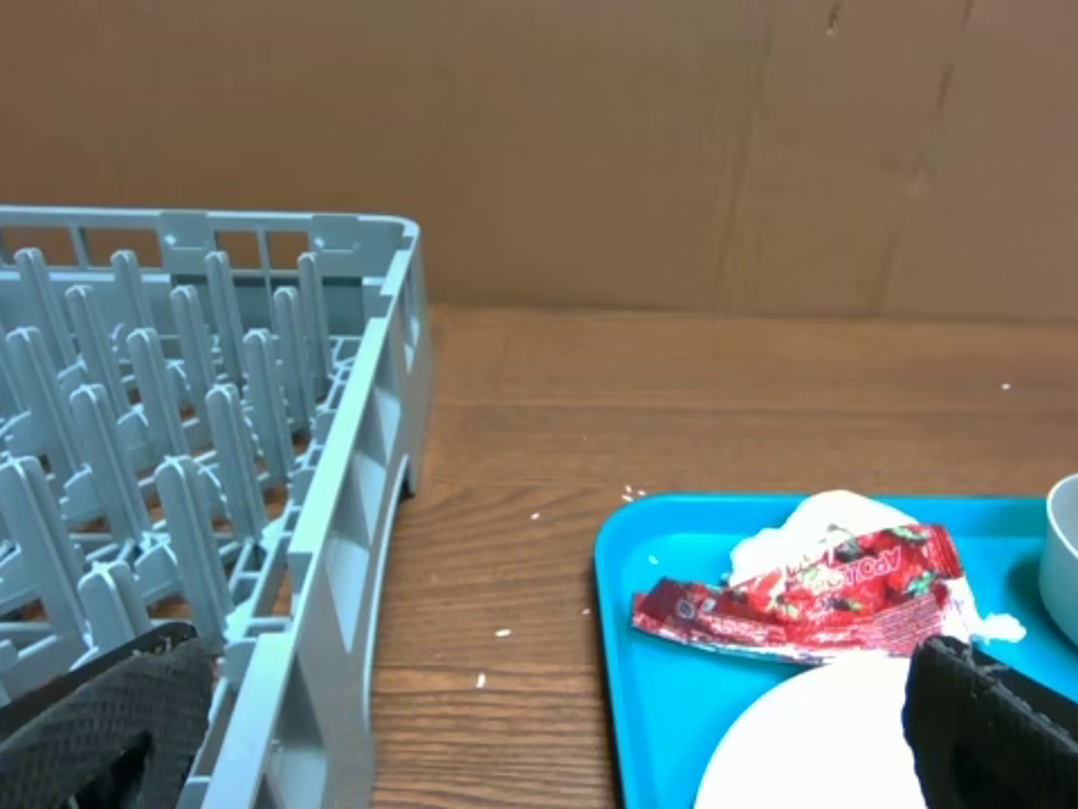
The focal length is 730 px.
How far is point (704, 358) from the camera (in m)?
0.551
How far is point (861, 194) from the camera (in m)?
0.580
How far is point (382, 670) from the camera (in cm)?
29.2
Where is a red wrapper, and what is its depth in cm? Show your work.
Location: (861, 598)
Edge pixels: (676, 642), (963, 577)
Apparent size = √((963 − 676)² + (642 − 577)²) = 294 px
True size ≈ 12.0 cm
Depth = focal length × true size ÷ apparent size = 730 × 12.0 ÷ 294 = 29.8 cm
